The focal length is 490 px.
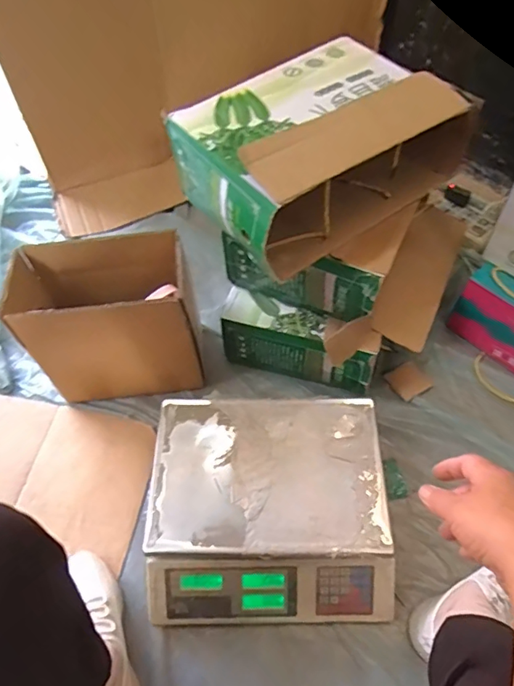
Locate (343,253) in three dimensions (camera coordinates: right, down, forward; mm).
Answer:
(128, -133, 724)

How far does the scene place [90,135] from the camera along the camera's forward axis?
1172 mm

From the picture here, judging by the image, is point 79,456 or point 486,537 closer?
point 486,537

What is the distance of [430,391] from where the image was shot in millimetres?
893

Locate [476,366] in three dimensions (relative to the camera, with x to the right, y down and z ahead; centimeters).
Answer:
(40.7, 4.3, 90.6)

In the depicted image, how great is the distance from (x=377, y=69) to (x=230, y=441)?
1.990 ft

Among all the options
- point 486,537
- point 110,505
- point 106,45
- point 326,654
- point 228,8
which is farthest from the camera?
point 228,8

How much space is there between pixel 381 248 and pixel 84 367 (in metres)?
0.52

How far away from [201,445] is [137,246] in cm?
34.3

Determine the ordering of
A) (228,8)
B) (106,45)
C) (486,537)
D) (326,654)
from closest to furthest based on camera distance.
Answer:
(486,537) < (326,654) < (106,45) < (228,8)

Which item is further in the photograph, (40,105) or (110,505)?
(40,105)

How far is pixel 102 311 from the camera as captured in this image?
724 millimetres

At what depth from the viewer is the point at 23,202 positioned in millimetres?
1253

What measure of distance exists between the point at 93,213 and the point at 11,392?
490 millimetres

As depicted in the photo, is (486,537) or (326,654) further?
(326,654)

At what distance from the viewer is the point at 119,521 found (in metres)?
0.78

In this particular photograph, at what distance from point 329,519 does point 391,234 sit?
424mm

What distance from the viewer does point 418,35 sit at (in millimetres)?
1114

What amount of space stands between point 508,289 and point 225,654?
0.71m

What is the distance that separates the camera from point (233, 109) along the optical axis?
699mm

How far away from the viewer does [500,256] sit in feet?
2.79

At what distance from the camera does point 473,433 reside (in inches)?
32.55

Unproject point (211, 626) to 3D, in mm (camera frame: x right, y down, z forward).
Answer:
(-63, 395, 683)
